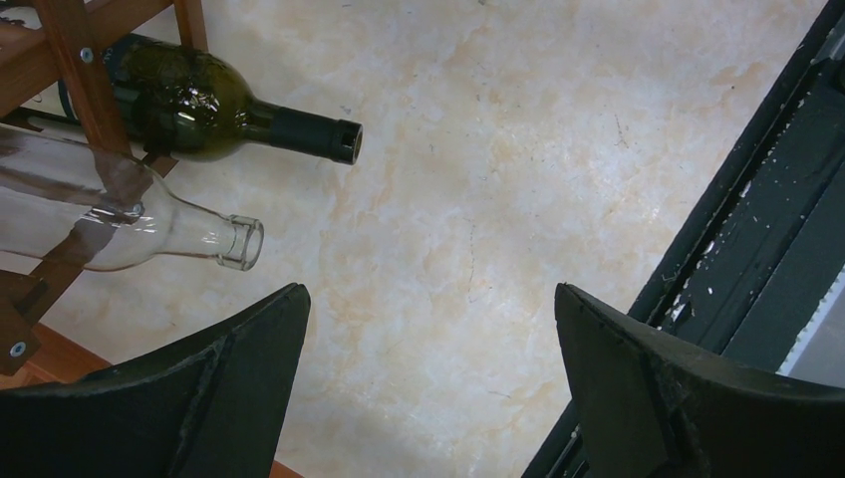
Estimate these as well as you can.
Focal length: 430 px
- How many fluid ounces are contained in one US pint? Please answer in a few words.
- 16 US fluid ounces
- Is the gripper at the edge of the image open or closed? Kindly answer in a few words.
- The gripper is open.
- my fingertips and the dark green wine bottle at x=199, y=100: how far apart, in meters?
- 0.219 m.
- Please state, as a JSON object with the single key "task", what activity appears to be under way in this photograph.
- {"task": "handling bottles at a wooden rack"}
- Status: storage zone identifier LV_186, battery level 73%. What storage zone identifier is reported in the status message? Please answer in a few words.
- LV_186
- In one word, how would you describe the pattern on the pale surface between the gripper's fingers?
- Mottled
